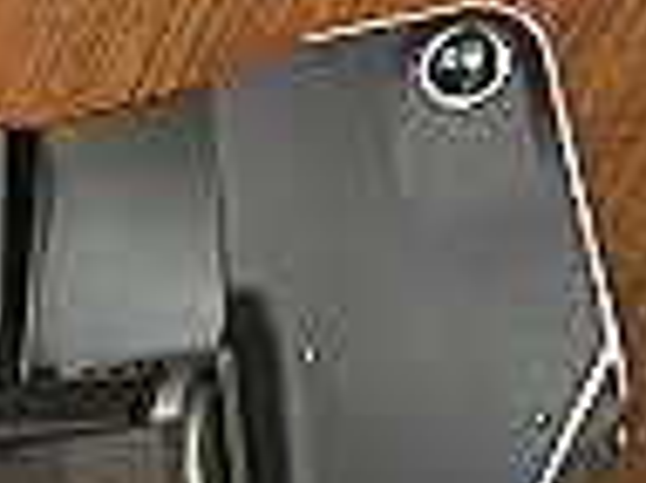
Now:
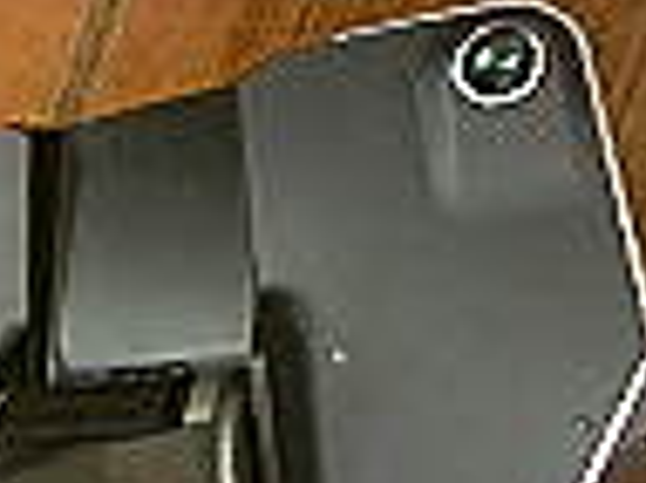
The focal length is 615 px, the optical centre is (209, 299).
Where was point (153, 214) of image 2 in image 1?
[126, 213]
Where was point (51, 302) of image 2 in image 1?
[25, 302]
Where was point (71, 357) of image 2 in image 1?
[46, 355]
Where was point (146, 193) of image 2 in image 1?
[120, 192]
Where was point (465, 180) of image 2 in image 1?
[432, 180]
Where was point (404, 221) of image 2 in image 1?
[372, 221]
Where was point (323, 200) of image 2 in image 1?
[293, 200]
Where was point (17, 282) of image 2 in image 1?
out of view
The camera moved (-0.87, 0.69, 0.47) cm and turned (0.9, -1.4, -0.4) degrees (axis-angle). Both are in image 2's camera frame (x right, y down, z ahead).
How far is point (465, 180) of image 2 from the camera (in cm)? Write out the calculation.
Same point in image 1: (432, 180)
Lens distortion: small
With the camera's turn undone = (432, 180) rotated by (-0.9, 1.4, 0.4) degrees = (449, 191)
Shift in x = 449 − 465 = -16 px
Pixels from centre = 449 − 209 = 240 px
Depth = (focal length × move right − pixels from centre × move ahead) / shift = (615 × (-0.87) − 240 × 0.47) / (-16) = (-535.05 − 112.8) / (-16) = -647.85 / (-16) = 40.5 cm
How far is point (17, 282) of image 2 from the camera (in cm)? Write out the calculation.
Same point in image 1: out of view, so can't triangulate
Depth ≈ 50.4 cm
